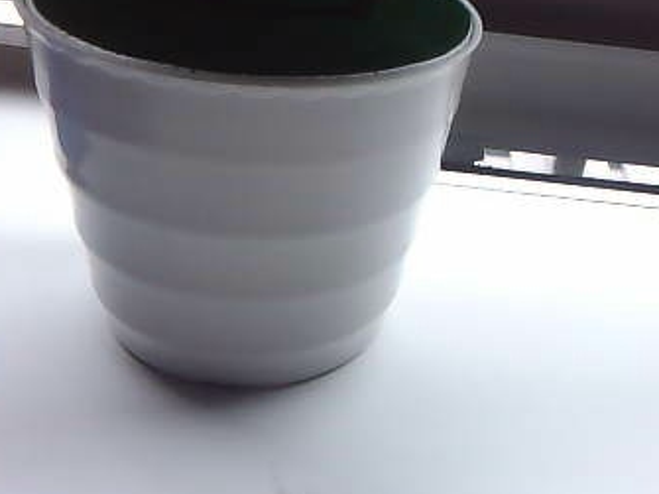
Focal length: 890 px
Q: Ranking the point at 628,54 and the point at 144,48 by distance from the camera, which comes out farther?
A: The point at 628,54.
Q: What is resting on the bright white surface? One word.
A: Pot
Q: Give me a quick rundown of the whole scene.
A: A pale pot with a dark green interior stands on a bright white surface that looks like a windowsill. Its top is partly cut off by the frame, and a dark frame-like strip runs behind it on the right. The lighting is strong and washes out much of the surface.
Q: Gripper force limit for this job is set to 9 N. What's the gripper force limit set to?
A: 9 N
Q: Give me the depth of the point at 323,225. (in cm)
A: Roughly 30.3 cm.
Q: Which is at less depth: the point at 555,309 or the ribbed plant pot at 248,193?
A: The ribbed plant pot at 248,193.
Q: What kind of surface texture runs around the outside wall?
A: It has wide horizontal ribs or bands going around it.
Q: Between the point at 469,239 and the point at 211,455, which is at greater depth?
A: The point at 469,239.
